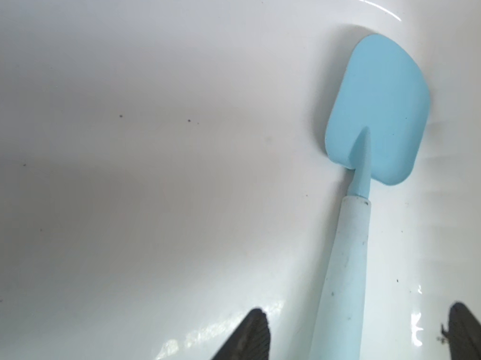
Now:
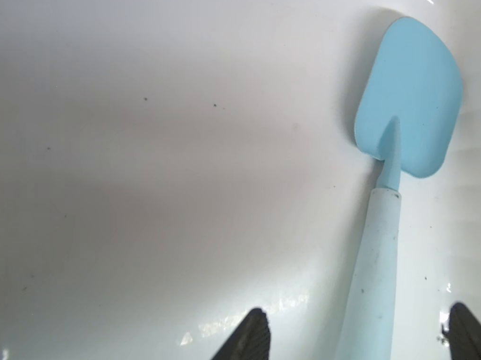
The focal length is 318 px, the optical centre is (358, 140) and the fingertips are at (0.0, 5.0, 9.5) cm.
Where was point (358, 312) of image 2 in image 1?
[328, 314]
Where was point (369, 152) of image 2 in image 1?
[340, 162]
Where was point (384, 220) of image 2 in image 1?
[354, 226]
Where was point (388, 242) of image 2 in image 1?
[358, 247]
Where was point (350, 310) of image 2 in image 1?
[321, 312]
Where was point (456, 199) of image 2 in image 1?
[424, 204]
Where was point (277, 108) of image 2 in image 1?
[250, 121]
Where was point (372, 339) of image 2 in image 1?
[342, 339]
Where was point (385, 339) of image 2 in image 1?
[355, 339]
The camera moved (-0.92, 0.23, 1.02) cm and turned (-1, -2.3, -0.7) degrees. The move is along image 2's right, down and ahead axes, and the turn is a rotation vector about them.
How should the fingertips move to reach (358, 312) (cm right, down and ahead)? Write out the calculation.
Match in image 1: (328, 314)
Lens distortion: small
Corrected for the turn = (328, 314) rotated by (1, 2.3, 0.7) degrees = (339, 306)
Shift in x = 339 − 358 = -19 px
Pixels from centre = 339 − 358 = -19 px
Depth = (focal length × move right − pixels from centre × move ahead) ÷ shift = (318 × (-0.92) − (-19) × 1.02) ÷ (-19) = (-292.56 − (-19.38)) ÷ (-19) = -273.18 ÷ (-19) = 14.4 cm
Right of the camera ≈ 0.0 cm
Down from the camera ≈ 7.3 cm
Offset = (right, down, depth) − fingertips = (0.0, 7.3, 14.4) − (0.0, 5.0, 9.5) = (0.0, 2.3, 4.9) cm
Would closing now pinch that exact spot? no
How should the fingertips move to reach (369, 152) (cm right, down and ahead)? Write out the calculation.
Match in image 1: (340, 162)
Lens distortion: small
Corrected for the turn = (340, 162) rotated by (1, 2.3, 0.7) degrees = (353, 156)
Shift in x = 353 − 369 = -16 px
Pixels from centre = 353 − 358 = -5 px
Depth = (focal length × move right − pixels from centre × move ahead) ÷ shift = (318 × (-0.92) − (-5) × 1.02) ÷ (-16) = (-292.56 − (-5.1)) ÷ (-16) = -287.46 ÷ (-16) = 18.0 cm
Right of the camera = (x − centre x) × depth ÷ focal length = (369 − 358) × 18.0 ÷ 318 = 0.6 cm
Down from the camera = (y − centre y) × depth ÷ focal length = (152 − 140) × 18.0 ÷ 318 = 0.7 cm
Offset = (right, down, depth) − fingertips = (0.6, 0.7, 18.0) − (0.0, 5.0, 9.5) = (0.6, -4.3, 8.5) cm
Would closing now pinch that exact spot? no
